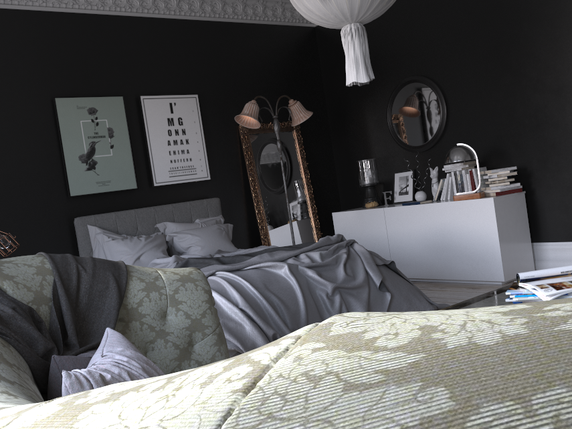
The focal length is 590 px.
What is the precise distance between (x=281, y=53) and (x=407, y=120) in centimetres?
201

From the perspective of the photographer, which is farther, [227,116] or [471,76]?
[227,116]

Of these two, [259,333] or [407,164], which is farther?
[407,164]

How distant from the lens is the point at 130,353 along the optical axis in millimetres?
1704

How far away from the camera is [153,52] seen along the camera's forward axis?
6.99 metres

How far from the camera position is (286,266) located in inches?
183

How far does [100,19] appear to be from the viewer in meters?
6.62

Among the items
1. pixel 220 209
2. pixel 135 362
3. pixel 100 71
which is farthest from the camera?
pixel 220 209

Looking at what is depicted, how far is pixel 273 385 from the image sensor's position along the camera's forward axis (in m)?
0.33

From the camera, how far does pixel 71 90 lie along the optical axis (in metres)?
6.38

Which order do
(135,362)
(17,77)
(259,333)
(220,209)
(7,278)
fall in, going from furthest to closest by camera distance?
(220,209) → (17,77) → (259,333) → (7,278) → (135,362)

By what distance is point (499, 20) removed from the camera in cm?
629

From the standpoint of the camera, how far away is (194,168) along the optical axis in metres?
7.16

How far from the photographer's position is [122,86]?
6725mm

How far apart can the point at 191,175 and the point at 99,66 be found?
1.61 meters

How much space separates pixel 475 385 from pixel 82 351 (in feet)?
6.24

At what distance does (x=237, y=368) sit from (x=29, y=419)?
0.21 m

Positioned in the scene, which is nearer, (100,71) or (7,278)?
(7,278)

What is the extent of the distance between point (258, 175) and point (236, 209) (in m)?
0.54

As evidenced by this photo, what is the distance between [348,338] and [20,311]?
174 centimetres

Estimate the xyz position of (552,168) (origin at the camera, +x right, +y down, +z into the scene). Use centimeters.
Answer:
(269, -47, 606)

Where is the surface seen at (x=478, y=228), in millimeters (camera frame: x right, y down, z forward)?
(1952, 143, 6067)

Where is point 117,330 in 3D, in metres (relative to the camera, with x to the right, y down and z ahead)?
(-0.67, 0.46, 2.35)
